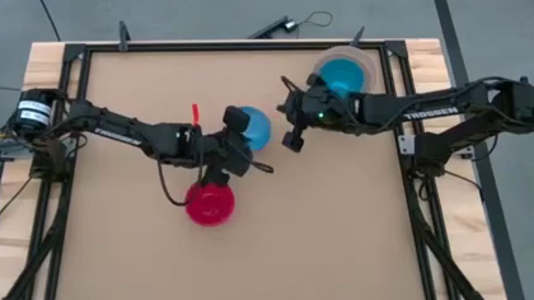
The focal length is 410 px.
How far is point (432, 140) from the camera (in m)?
0.899
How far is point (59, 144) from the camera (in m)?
0.916
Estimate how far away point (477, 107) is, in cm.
67.9
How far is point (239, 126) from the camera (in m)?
0.879
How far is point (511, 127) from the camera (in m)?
0.685
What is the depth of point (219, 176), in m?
0.926
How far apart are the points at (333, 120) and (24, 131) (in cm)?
56.7
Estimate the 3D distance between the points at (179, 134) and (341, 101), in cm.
32.3
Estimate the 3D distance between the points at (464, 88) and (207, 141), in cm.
46.7
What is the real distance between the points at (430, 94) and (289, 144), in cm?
30.3
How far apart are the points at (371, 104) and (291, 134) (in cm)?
18.8
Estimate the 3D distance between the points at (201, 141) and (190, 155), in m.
0.035
